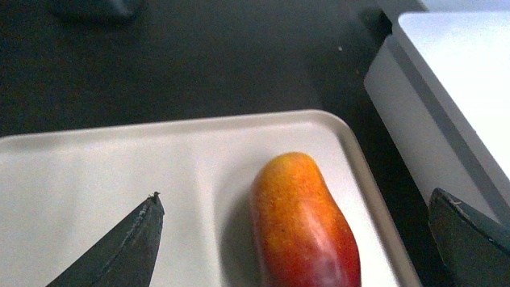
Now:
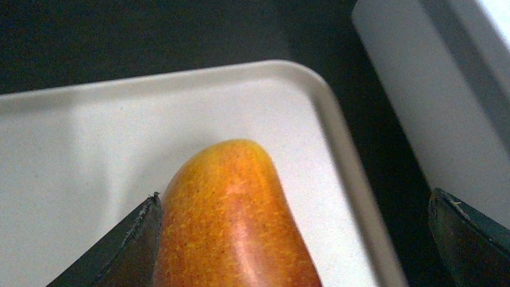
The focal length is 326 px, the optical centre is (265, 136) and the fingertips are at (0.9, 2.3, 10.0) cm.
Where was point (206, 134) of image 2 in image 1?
[268, 154]
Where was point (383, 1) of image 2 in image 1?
[384, 76]
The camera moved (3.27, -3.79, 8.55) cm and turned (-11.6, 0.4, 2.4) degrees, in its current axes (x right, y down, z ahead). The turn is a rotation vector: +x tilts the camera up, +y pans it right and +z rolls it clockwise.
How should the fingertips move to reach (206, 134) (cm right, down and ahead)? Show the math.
Same point in image 1: (268, 154)
Lens distortion: small
Without the rotation = (268, 154) rotated by (11.6, -0.4, -2.4) degrees = (265, 88)
Shift in x = 265 - 206 = 59 px
Pixels from centre = 265 - 265 = 0 px
Depth = (focal length * move right - pixels from centre * move ahead) / shift = (326 * 3.27 - 0 * 8.55) / 59 = (1066.02 - 0) / 59 = 1066.02 / 59 = 18.1 cm
Right of the camera = (x - centre x) * depth / focal length = (206 - 265) * 18.1 / 326 = -3.3 cm
Down from the camera = (y - centre y) * depth / focal length = (134 - 136) * 18.1 / 326 = -0.1 cm
Offset = (right, down, depth) - fingertips = (-3.3, -0.1, 18.1) - (0.9, 2.3, 10.0) = (-4.2, -2.4, 8.1) cm
Between the fingers? no
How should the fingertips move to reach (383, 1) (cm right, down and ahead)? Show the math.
Same point in image 1: (384, 76)
Lens distortion: small
Without the rotation = (384, 76) rotated by (11.6, -0.4, -2.4) degrees = (385, -1)
Shift in x = 385 - 383 = 2 px, too small to triangulate
Depth: about 17.0 cm
Right of the camera = (x - centre x) * depth / focal length = (383 - 265) * 17.0 / 326 = 6.2 cm
Down from the camera = (y - centre y) * depth / focal length = (1 - 136) * 17.0 / 326 = -7.0 cm
Offset = (right, down, depth) - fingertips = (6.2, -7.0, 17.0) - (0.9, 2.3, 10.0) = (5.3, -9.3, 7.0) cm
Between the fingers? no
